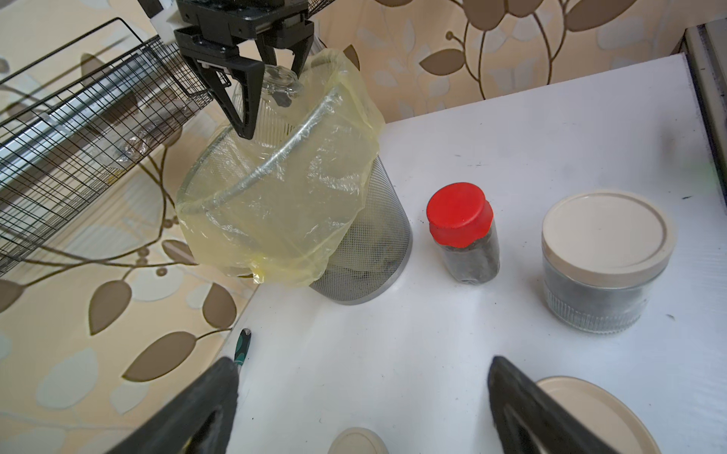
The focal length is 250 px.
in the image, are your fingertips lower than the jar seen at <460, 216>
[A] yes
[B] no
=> A
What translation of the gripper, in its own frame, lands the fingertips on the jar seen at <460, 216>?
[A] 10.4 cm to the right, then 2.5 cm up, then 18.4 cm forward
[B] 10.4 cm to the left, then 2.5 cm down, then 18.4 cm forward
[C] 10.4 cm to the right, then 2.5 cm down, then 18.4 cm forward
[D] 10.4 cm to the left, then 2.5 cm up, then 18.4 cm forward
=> C
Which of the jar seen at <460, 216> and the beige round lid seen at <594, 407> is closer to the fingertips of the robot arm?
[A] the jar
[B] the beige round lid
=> A
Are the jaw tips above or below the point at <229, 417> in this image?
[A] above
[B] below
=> A
